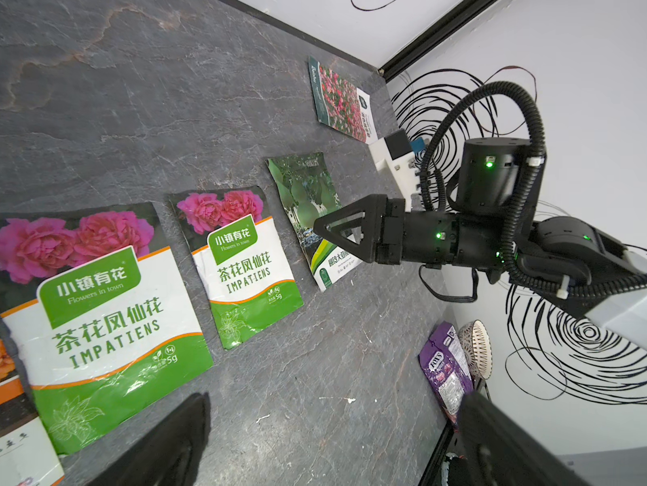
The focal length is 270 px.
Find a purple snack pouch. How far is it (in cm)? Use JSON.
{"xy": [442, 355], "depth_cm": 53.2}
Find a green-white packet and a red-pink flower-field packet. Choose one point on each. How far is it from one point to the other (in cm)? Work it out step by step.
Green-white packet: pixel (226, 221), depth ≈ 28.7 cm
Red-pink flower-field packet: pixel (86, 292), depth ≈ 19.5 cm
Offset across the image ≈ 8.5 cm
Depth offset = 28.7 - 19.5 = 9.2 cm
Distance = sqrt(offset across the image^2 + depth offset^2) = sqrt(8.5^2 + 9.2^2) = 12.5 cm
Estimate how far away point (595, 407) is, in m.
0.580
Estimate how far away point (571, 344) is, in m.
0.582
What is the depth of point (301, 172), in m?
0.386
